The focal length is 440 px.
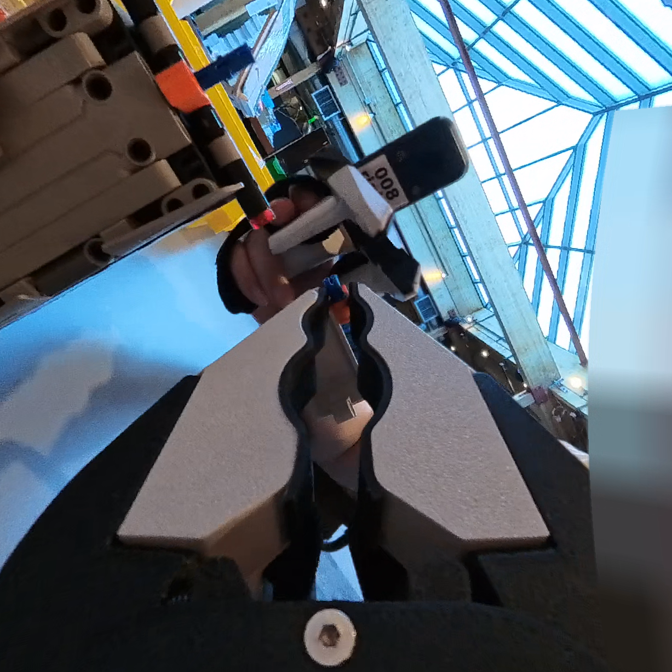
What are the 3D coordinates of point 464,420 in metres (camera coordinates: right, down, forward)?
(0.024, 0.016, 0.083)

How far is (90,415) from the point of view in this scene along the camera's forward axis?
0.19 meters

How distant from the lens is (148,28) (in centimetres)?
11.3

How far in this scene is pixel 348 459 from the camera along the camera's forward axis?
1.204 feet

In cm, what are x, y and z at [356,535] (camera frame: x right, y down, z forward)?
(1.7, 16.5, 36.5)

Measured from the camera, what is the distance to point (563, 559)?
0.201 ft

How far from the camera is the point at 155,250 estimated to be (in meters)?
0.36

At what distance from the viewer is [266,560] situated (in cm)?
7.6

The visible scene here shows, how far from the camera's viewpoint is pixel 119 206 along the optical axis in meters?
0.12

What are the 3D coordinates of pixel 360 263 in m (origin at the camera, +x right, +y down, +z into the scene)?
(0.015, -0.042, 0.254)

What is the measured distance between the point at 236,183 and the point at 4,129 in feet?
0.18

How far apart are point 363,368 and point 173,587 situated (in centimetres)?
6.0

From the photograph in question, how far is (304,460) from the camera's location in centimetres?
7.6

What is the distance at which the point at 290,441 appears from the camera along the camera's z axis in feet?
0.26
